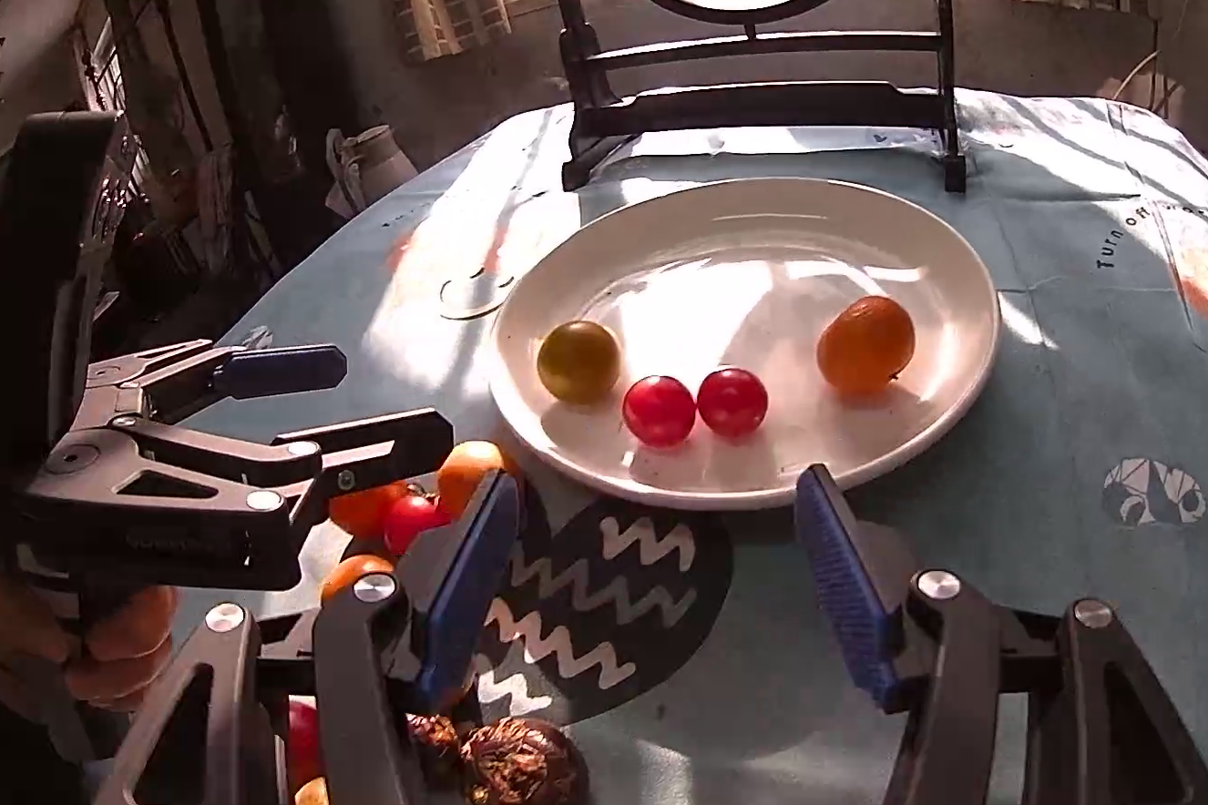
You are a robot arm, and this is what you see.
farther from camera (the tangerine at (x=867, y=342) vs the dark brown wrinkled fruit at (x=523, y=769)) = tangerine
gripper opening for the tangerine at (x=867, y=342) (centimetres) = 4.5
